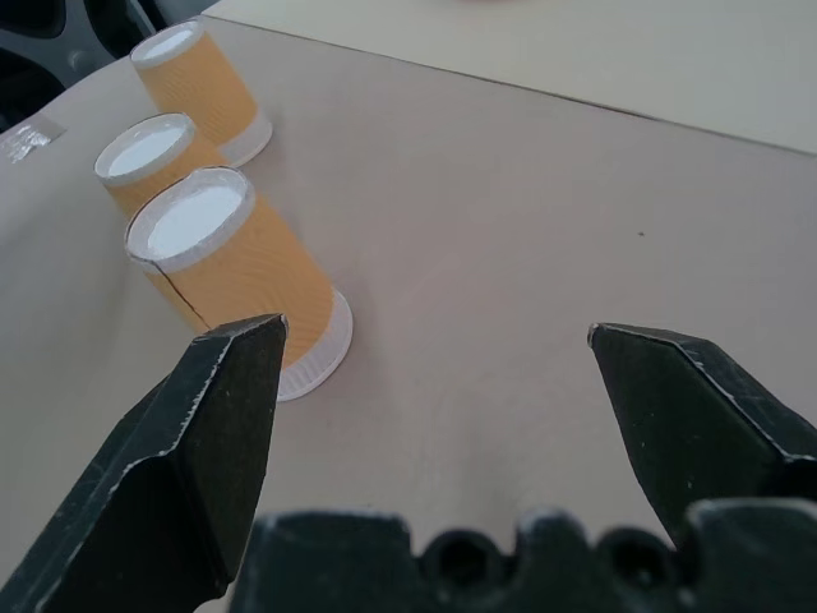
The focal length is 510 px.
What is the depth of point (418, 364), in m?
0.220
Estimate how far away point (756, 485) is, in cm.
6.1
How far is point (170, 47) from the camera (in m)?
0.327
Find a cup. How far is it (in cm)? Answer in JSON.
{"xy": [208, 235], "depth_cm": 17.8}
